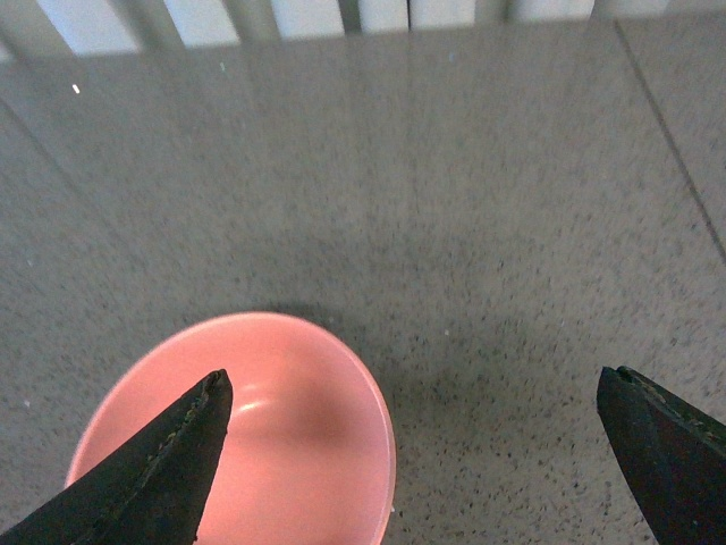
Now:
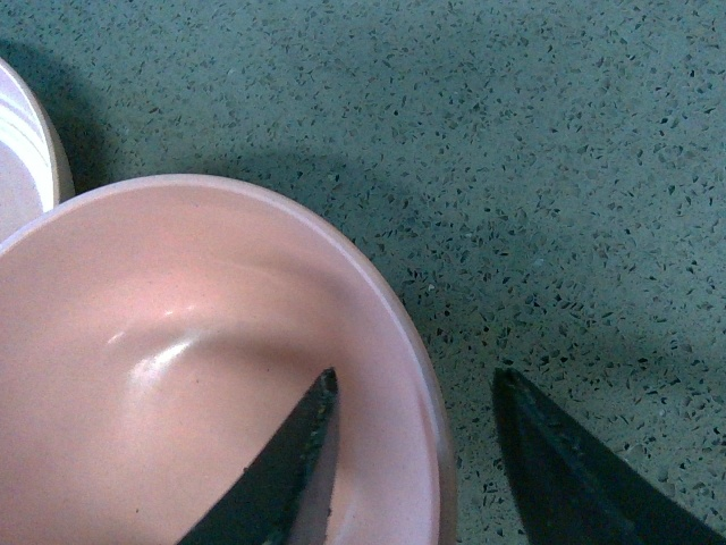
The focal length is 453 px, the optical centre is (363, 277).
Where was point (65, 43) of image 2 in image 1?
out of view
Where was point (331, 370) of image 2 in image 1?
on the gripper
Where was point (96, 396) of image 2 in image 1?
out of view
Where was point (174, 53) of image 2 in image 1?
out of view
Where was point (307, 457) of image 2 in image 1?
on the gripper
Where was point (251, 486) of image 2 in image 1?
on the gripper
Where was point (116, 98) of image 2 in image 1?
out of view
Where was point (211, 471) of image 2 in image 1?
out of view
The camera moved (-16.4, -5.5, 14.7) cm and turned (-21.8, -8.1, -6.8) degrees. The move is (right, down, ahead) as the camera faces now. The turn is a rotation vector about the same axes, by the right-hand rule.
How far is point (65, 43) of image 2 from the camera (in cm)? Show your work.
Same point in image 1: out of view, so can't triangulate
Depth by eye ~ 20.5 cm
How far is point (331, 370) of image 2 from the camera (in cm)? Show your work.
Same point in image 1: it moves with the camera, so can't triangulate
Depth by eye ~ 9.6 cm
